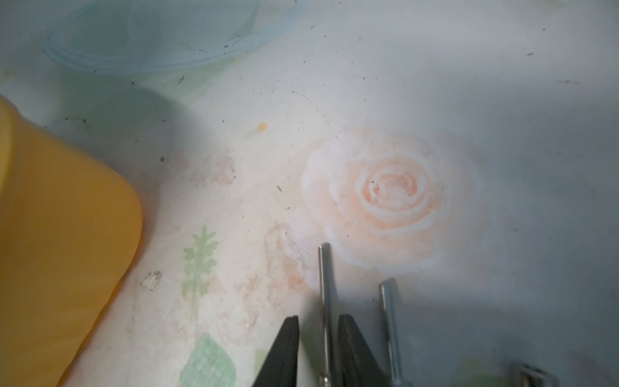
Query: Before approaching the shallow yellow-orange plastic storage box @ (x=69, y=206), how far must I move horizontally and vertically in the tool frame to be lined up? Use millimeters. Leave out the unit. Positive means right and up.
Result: (-105, 44)
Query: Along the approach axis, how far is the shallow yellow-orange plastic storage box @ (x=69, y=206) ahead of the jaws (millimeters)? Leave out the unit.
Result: 19
